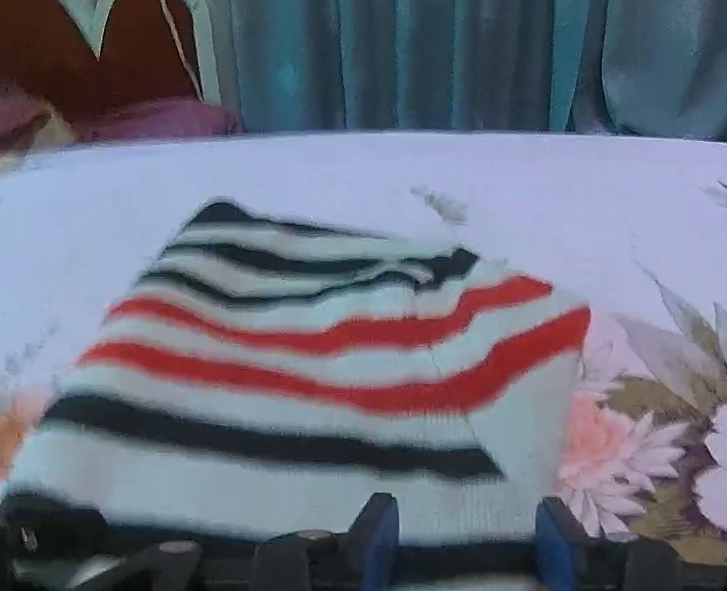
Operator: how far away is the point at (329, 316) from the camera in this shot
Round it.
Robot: Around 28 centimetres.
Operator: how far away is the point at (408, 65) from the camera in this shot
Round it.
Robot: Around 150 centimetres.
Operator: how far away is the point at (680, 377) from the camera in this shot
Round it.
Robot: Around 27 centimetres.
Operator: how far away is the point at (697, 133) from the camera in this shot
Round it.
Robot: Around 130 centimetres.
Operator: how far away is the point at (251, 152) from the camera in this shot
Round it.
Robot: Around 57 centimetres.
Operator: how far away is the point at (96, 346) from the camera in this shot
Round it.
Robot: Around 26 centimetres.
